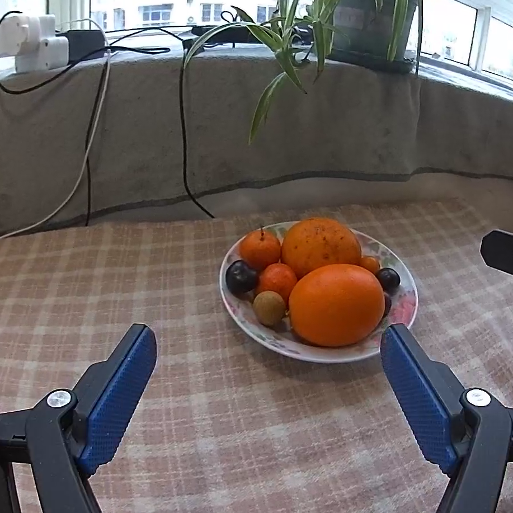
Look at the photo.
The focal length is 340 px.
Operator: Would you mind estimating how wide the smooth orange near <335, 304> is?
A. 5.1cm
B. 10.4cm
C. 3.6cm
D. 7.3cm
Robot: D
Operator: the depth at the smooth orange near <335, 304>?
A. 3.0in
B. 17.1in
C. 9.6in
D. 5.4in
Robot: C
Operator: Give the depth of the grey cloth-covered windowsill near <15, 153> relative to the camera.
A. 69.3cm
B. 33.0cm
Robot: B
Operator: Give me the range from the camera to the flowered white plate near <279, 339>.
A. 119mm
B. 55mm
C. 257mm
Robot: C
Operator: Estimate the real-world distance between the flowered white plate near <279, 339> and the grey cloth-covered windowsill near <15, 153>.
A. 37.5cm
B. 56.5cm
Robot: A
